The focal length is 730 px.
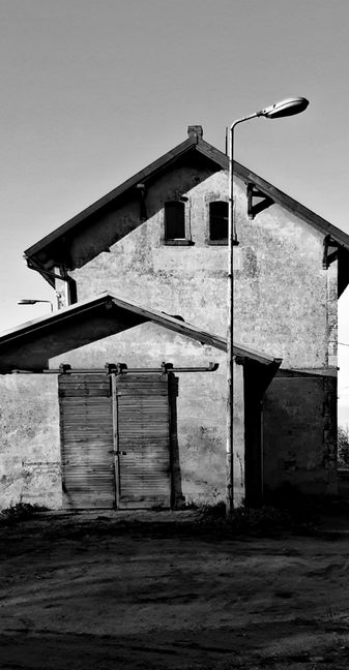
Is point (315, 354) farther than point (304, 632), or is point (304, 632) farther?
point (315, 354)

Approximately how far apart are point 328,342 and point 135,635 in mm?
13582

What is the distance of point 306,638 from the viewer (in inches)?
257

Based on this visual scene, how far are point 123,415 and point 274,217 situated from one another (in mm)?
7947

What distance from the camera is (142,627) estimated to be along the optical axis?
276 inches

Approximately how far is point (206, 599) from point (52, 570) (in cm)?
246

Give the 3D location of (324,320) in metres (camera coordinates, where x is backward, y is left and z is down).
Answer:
(-19.33, -3.94, -0.39)

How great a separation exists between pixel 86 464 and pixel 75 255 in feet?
23.3

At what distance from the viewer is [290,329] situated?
19278 millimetres

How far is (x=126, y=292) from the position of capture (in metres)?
19.2

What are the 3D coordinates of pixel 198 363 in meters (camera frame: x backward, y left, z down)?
(-14.40, -0.47, 0.56)

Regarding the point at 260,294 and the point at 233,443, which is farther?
the point at 260,294

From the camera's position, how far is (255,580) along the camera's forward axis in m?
8.92

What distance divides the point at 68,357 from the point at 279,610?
7949 millimetres

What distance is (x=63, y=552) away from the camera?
10.6m

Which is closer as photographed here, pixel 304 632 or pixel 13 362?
pixel 304 632

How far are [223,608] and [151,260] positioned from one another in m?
12.7

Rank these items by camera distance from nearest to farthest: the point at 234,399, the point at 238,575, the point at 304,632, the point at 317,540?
1. the point at 304,632
2. the point at 238,575
3. the point at 317,540
4. the point at 234,399

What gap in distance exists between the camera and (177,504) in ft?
46.2

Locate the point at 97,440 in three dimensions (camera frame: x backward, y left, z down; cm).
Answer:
(-1406, 148, 206)

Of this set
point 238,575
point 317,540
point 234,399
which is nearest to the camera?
point 238,575

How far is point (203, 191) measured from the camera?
19.6 meters

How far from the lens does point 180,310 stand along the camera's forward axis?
756 inches
